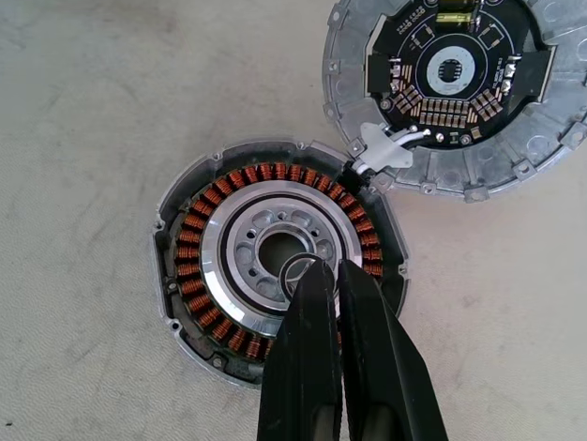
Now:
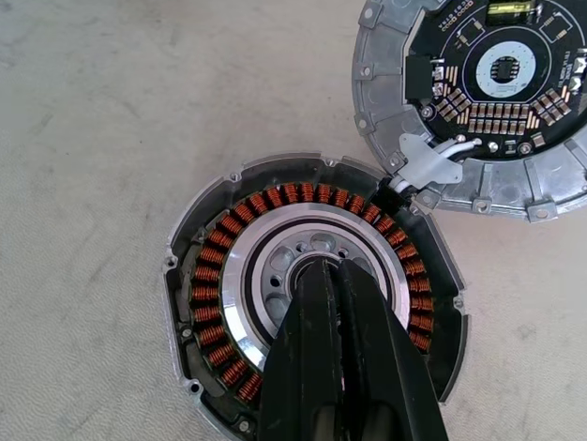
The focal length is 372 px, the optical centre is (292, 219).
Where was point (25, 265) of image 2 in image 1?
[37, 225]
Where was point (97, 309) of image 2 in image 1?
[98, 264]
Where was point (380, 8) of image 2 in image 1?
[345, 12]
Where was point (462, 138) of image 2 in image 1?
[415, 128]
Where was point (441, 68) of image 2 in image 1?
[398, 67]
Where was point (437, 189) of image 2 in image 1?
[392, 172]
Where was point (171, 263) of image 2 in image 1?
[159, 226]
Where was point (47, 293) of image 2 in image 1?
[55, 249]
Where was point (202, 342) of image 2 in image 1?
[183, 291]
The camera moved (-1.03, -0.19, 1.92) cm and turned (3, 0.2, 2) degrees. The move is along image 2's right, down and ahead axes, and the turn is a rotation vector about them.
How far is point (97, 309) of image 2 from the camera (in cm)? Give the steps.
In image 1: (98, 264)
Lens distortion: small
With the camera's turn undone = (98, 264) rotated by (-3, -0.2, -2) degrees = (97, 291)
Disparity in y = 291 − 309 = -18 px
Pixels from centre = 291 − 219 = 72 px
Depth = (focal length × move down − pixels from centre × move ahead) / disparity = (372 × (-0.19) − 72 × 1.92) / (-18) = (-70.68 − 138.24) / (-18) = -208.92 / (-18) = 11.6 cm
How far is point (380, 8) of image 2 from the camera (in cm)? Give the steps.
In image 1: (345, 12)
Lens distortion: small
With the camera's turn undone = (345, 12) rotated by (-3, -0.2, -2) degrees = (336, 35)
Disparity in x = 336 − 380 = -44 px
Pixels from centre = 336 − 292 = 44 px
Depth = (focal length × move right − pixels from centre × move ahead) / disparity = (372 × (-1.03) − 44 × 1.92) / (-44) = (-383.16 − 84.48) / (-44) = -467.64 / (-44) = 10.6 cm
